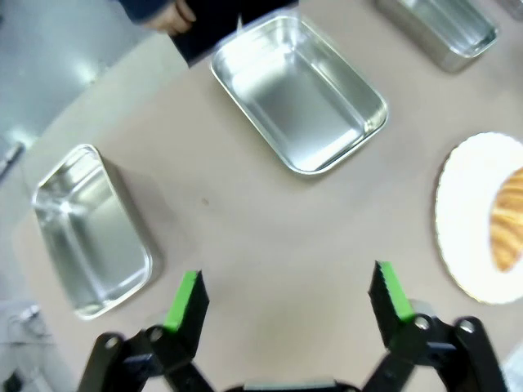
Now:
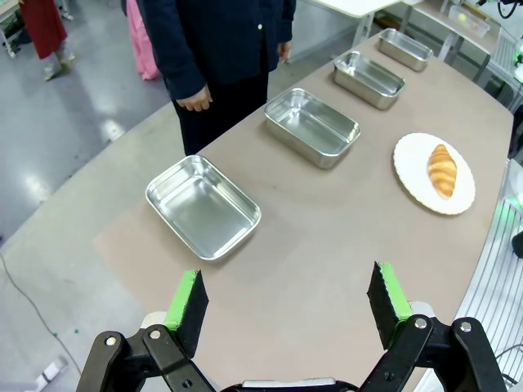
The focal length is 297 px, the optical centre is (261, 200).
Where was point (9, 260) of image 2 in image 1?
[6, 226]
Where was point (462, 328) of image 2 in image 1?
on the gripper
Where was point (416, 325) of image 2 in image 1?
on the gripper
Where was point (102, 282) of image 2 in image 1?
hidden
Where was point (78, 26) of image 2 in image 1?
out of view
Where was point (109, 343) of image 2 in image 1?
on the gripper
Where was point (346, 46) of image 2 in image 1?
out of view
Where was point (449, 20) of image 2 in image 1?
out of view
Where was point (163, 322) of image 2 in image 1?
on the gripper
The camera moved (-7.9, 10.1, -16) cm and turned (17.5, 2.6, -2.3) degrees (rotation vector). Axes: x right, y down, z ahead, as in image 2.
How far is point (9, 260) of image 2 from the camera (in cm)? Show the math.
In image 1: (6, 226)
Lens distortion: too large to triangulate
Depth ≈ 126.6 cm
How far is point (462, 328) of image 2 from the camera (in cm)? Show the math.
In image 1: it moves with the camera, so can't triangulate
Depth ≈ 8.2 cm
